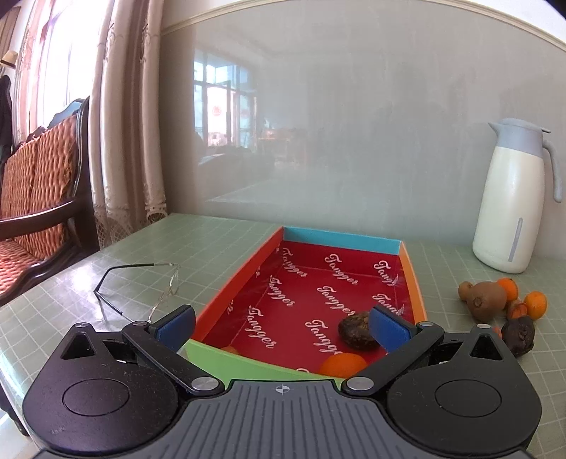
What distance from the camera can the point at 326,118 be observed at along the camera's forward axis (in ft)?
1.627

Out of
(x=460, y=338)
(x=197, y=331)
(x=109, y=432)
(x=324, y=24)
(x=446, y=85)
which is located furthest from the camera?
(x=324, y=24)

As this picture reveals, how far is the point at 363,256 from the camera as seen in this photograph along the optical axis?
349 millimetres

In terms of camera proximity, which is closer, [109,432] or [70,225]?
[109,432]

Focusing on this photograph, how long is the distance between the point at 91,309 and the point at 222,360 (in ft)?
0.740

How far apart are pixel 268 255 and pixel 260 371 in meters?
0.188

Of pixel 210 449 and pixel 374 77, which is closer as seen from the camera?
pixel 210 449

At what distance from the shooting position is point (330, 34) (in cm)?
41.9

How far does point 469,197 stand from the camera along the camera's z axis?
0.443 metres

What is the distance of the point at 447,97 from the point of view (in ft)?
1.278

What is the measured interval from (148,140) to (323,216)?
1.544 feet

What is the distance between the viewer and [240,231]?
1.701ft

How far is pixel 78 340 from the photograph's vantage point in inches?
2.80

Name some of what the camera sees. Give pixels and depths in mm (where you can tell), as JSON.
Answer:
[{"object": "dark wrinkled fruit", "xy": [356, 330], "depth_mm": 222}, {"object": "wooden chair", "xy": [39, 197]}, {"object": "orange", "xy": [341, 365], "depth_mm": 167}, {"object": "colourful box", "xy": [410, 279], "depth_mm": 250}]

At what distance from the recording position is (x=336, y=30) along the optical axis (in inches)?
16.20

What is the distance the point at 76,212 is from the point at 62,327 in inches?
20.76

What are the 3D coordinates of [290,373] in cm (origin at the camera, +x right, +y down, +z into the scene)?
(0.5, 7.4, 13.9)

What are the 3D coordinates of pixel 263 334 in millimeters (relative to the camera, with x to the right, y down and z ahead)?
(-18, 88, 249)
